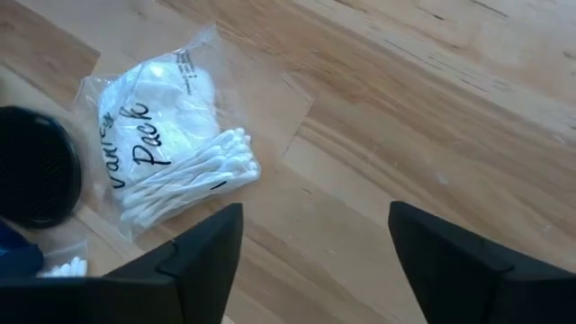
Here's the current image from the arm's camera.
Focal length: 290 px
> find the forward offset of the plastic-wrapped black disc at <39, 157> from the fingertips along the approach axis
8.3 cm
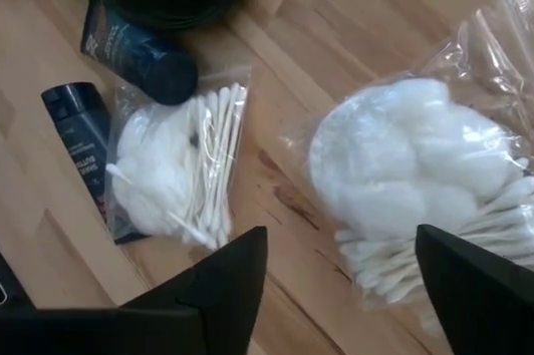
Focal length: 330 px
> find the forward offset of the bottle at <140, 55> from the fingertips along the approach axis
7.6 cm
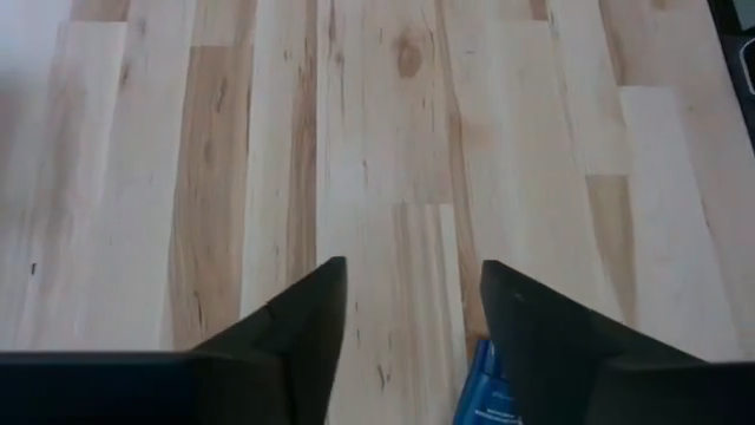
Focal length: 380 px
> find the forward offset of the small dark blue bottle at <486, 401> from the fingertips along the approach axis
5.9 cm
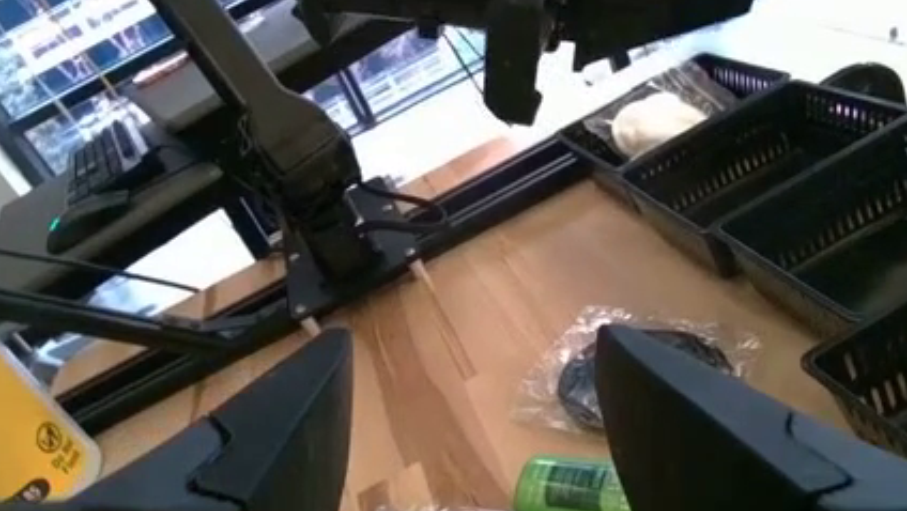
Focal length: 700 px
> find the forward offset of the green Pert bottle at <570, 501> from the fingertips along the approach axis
16.9 cm
